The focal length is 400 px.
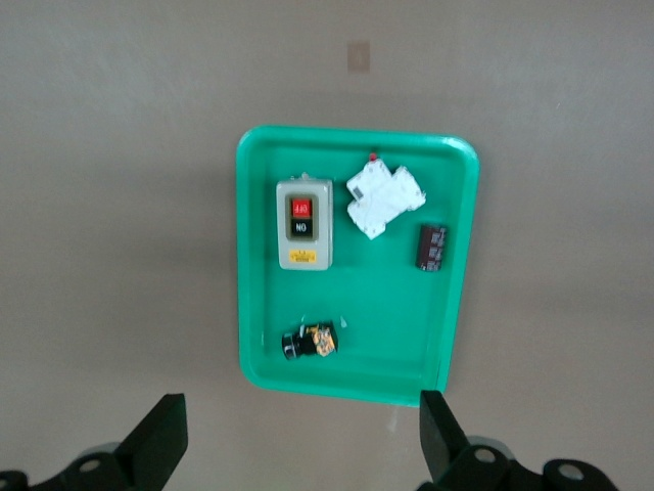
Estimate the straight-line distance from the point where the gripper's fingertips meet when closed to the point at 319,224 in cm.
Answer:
27.5

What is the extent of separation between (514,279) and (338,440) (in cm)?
33.1

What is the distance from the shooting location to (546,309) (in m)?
0.472

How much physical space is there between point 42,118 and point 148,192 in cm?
15.5

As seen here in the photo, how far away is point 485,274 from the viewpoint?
0.468 meters

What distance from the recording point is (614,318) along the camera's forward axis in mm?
465

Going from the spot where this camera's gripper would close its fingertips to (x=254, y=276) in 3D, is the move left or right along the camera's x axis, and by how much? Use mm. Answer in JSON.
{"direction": "left", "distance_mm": 82}

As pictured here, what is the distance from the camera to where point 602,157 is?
16.33 inches

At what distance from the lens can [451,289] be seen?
0.450 m

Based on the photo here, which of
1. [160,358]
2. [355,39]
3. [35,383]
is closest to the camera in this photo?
[355,39]

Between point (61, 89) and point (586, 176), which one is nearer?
point (586, 176)

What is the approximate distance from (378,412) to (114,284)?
1.318 ft

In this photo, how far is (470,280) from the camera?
0.473 meters

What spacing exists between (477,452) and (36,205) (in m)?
0.603

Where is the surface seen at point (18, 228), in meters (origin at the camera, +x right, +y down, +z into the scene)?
(-0.420, -0.029, 0.530)

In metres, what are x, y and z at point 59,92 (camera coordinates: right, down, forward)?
(-0.322, -0.187, 0.468)

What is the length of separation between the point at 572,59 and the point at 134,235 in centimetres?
53.9

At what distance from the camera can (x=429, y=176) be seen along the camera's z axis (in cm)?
44.1

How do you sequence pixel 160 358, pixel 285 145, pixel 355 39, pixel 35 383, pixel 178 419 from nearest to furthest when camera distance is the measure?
pixel 178 419 < pixel 355 39 < pixel 285 145 < pixel 160 358 < pixel 35 383

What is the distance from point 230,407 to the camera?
1.887 ft

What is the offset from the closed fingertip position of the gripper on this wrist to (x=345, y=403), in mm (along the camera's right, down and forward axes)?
(32, 150, 383)

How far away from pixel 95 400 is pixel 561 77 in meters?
0.749

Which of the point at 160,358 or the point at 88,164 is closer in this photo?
the point at 88,164

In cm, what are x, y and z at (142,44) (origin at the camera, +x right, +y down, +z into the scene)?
(-21.0, -23.0, 44.0)

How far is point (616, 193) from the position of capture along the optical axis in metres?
0.424

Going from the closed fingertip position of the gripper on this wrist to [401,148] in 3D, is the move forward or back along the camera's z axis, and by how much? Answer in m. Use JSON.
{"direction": "forward", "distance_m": 0.264}
